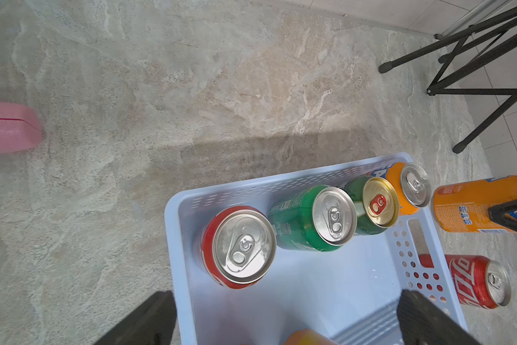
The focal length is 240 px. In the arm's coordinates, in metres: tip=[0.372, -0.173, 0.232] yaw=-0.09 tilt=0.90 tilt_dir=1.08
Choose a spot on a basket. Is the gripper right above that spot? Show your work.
Basket: pixel (320, 291)
Where the gripper would land: (228, 277)
Gap right in the image: about 0.151 m
Gap up in the image: about -0.030 m
Image right, in the arm's axes = (cos(yaw), sin(yaw)) = (cos(-0.09), sin(-0.09)) = (0.996, -0.090)
Image up, in the arm's axes = (-sin(yaw), cos(yaw)) = (0.090, 0.996)
Move = gap right * image right + gap up * image up = 0.151 * (0.996, -0.090) + (-0.030) * (0.090, 0.996) = (0.148, -0.043) m
Goal = tip + move = (0.372, -0.173) + (0.148, -0.043) = (0.520, -0.216) m
Distance to move = sqrt(0.148^2 + (-0.043)^2) = 0.154 m
Lined up (within 0.02 m)? 0.154 >= 0.02, so no
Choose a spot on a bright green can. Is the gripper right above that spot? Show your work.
Bright green can: pixel (313, 219)
Where the gripper would land: (228, 277)
Gap right in the image: about 0.075 m
Gap up in the image: about 0.044 m
Image right, in the arm's axes = (cos(yaw), sin(yaw)) = (cos(-0.09), sin(-0.09)) = (0.996, -0.090)
Image up, in the arm's axes = (-sin(yaw), cos(yaw)) = (0.090, 0.996)
Move = gap right * image right + gap up * image up = 0.075 * (0.996, -0.090) + 0.044 * (0.090, 0.996) = (0.079, 0.037) m
Goal = tip + move = (0.372, -0.173) + (0.079, 0.037) = (0.451, -0.136) m
Distance to move = sqrt(0.079^2 + 0.037^2) = 0.087 m
Lined up (within 0.02 m)? 0.087 >= 0.02, so no
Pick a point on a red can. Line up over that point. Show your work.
Red can: pixel (479, 274)
Where the gripper would land: (228, 277)
Gap right in the image: about 0.330 m
Gap up in the image: about -0.010 m
Image right, in the arm's axes = (cos(yaw), sin(yaw)) = (cos(-0.09), sin(-0.09)) = (0.996, -0.090)
Image up, in the arm's axes = (-sin(yaw), cos(yaw)) = (0.090, 0.996)
Move = gap right * image right + gap up * image up = 0.330 * (0.996, -0.090) + (-0.010) * (0.090, 0.996) = (0.328, -0.040) m
Goal = tip + move = (0.372, -0.173) + (0.328, -0.040) = (0.700, -0.213) m
Distance to move = sqrt(0.328^2 + (-0.040)^2) = 0.330 m
Lined up before moving (within 0.02 m)? 0.330 >= 0.02, so no
